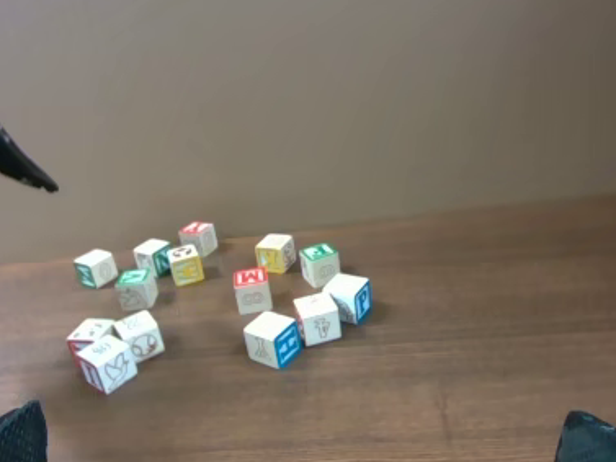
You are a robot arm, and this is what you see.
20 centimeters: is point <100, 123> farther than that from the camera? Yes or no?
Answer:
yes
depth of point <298, 397>
(Unit: cm) A rough figure will do.
Answer:
The depth is 37 centimeters.
Checking: how far is point <162, 20> from my camera right now? (Unit: cm) A rough figure will do.
Answer:
55 centimeters.
Depth reading at point <245, 199>? (Unit: cm) A rough figure will do.
Answer:
About 63 centimeters.
Please report the distance between the lens and point <178, 48>. (Unit: cm) A rough figure will do.
Answer:
The depth is 56 centimeters.
Say the depth of point <58, 263>. (Unit: cm) A rough figure will do.
Answer:
The depth is 64 centimeters.
Kindly provide the distance between point <58, 263> and point <298, 397>. (Unit: cm) A rough figure will do.
Answer:
41 centimeters
